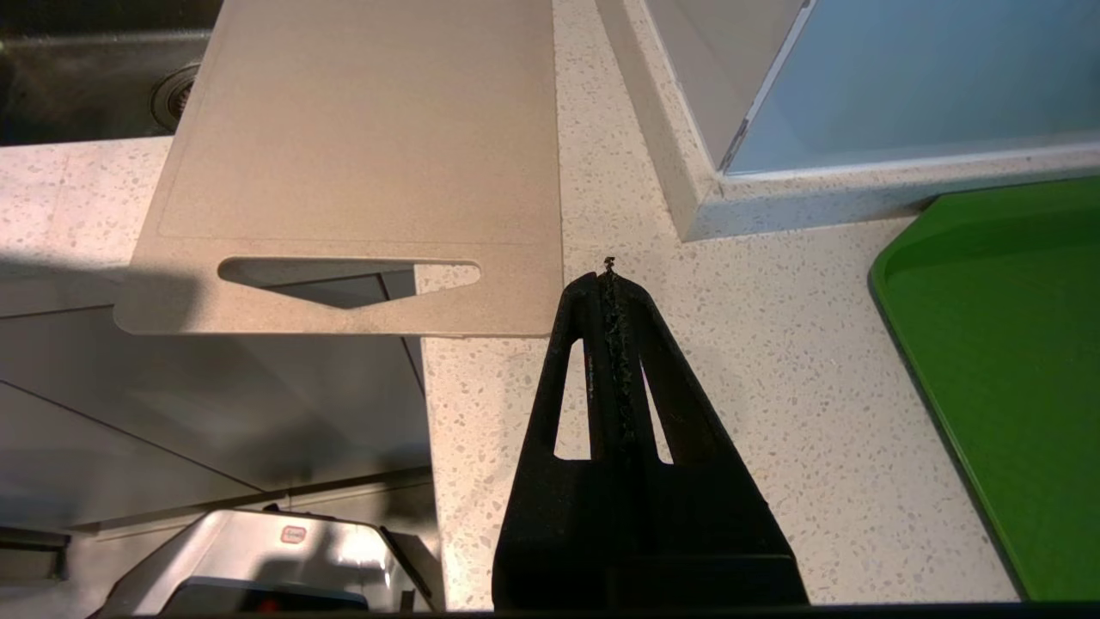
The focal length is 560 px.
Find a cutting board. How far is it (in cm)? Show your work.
Pixel: (364, 147)
Opposite edges: (164, 168), (557, 168)
Size in pixels = 557 - 164 = 393 px
True size ≈ 25.0 cm
Depth = focal length × true size / size in pixels = 560 × 25.0 / 393 = 35.6 cm
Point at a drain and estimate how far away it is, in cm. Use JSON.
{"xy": [174, 88], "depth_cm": 63.5}
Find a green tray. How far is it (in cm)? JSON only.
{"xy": [986, 272], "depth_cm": 40.0}
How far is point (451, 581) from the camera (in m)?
0.253
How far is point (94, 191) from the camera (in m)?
0.334
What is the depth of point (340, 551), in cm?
78.5
